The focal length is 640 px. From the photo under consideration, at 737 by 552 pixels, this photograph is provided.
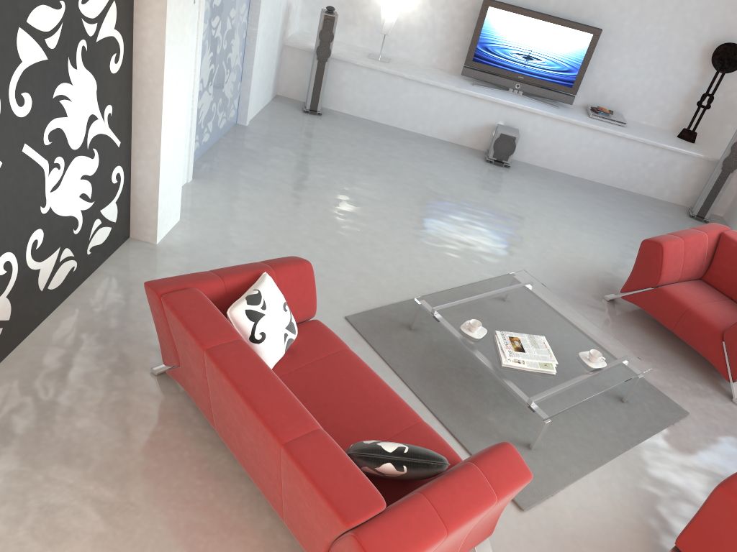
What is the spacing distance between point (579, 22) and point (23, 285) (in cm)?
646

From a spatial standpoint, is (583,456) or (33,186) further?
(583,456)

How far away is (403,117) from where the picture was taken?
24.8 feet

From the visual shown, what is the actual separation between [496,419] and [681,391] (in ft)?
5.16

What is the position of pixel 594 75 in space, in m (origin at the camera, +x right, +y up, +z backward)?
(2.67, 2.38, -7.54)

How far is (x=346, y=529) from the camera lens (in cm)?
219

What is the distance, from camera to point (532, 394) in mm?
3640

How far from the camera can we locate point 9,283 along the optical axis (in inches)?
128

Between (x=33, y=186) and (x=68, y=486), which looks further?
(x=33, y=186)

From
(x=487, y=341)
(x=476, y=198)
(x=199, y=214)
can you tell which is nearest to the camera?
(x=487, y=341)

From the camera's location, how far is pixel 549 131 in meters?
7.37

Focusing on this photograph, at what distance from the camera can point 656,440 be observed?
13.1 ft

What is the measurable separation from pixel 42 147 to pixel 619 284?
457cm

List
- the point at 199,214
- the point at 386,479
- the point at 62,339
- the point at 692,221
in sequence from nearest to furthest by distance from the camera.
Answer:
the point at 386,479 → the point at 62,339 → the point at 199,214 → the point at 692,221

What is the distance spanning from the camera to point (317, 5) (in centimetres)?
764

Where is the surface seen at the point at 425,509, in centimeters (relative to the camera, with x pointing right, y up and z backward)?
(21, -85, -232)

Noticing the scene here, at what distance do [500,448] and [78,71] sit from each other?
281 centimetres

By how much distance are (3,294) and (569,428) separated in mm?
3254

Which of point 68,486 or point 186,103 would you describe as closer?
point 68,486

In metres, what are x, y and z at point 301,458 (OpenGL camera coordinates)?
(-0.25, -0.67, -2.35)

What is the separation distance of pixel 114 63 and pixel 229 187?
6.24 ft

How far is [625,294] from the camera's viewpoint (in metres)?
5.15

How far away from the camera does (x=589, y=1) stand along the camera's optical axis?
23.5 feet
